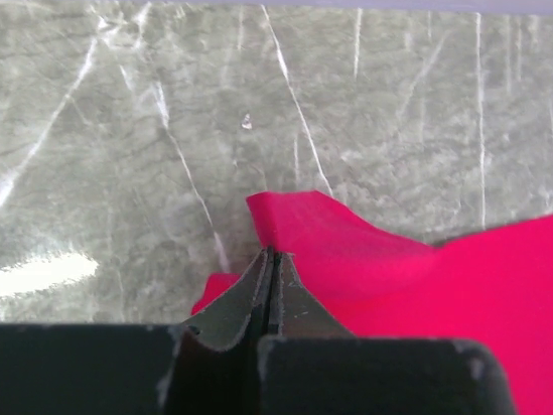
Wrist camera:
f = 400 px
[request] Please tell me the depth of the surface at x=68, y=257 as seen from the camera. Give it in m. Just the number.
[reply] 0.241
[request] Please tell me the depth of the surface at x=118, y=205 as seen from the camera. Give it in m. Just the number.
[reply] 0.255
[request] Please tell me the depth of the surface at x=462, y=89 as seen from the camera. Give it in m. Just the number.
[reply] 0.379
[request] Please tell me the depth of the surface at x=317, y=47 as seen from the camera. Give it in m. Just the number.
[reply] 0.322
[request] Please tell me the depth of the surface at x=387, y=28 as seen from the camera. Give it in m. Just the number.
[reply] 0.352
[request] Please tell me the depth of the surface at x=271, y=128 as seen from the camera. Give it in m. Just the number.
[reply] 0.299
